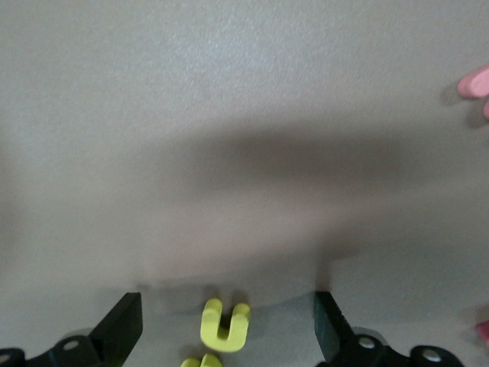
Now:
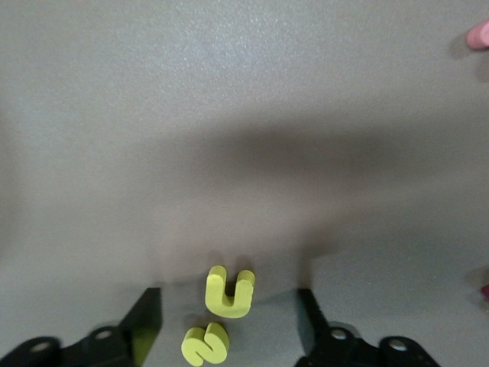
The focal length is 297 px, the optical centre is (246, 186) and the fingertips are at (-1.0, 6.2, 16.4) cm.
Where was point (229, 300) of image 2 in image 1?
[224, 333]
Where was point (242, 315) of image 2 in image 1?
[237, 348]
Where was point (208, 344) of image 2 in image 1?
out of view
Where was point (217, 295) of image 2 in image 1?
[212, 329]
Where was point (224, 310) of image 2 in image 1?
[219, 344]
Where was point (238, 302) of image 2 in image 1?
[233, 337]
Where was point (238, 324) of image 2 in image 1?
[233, 356]
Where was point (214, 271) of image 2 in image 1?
[209, 304]
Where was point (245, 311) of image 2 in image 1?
[240, 345]
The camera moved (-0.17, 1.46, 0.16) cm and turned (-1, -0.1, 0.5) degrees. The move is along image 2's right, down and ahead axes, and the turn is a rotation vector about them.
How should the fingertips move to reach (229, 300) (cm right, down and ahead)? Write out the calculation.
Match in image 1: (224, 333)
Lens distortion: small
Without the rotation = (224, 333) rotated by (1, 0.1, -0.5) degrees = (226, 327)
Disparity in y = 327 - 300 = 27 px
Pixels from centre = 327 - 186 = 141 px
Depth = (focal length * move down - pixels from centre * move ahead) / disparity = (297 * 1.46 - 141 * 0.16) / 27 = (433.62 - 22.56) / 27 = 411.06 / 27 = 15.2 cm
Right of the camera = (x - centre x) * depth / focal length = (229 - 246) * 15.2 / 297 = -0.9 cm
Down from the camera = (y - centre y) * depth / focal length = (300 - 186) * 15.2 / 297 = 5.8 cm
Offset = (right, down, depth) - fingertips = (-0.9, 5.8, 15.2) - (-1.0, 6.2, 16.4) = (0.1, -0.4, -1.2) cm
Would the fingertips close on that exact spot? yes
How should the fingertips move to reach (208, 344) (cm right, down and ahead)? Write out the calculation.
Match in image 1: out of view, so can't triangulate
Depth ≈ 15.4 cm
Right of the camera = (x - centre x) * depth / focal length = (208 - 246) * 15.4 / 297 = -2.0 cm
Down from the camera = (y - centre y) * depth / focal length = (344 - 186) * 15.4 / 297 = 8.2 cm
Offset = (right, down, depth) - fingertips = (-2.0, 8.2, 15.4) - (-1.0, 6.2, 16.4) = (-1.0, 2.0, -1.0) cm
Would the fingertips close on that exact spot? no
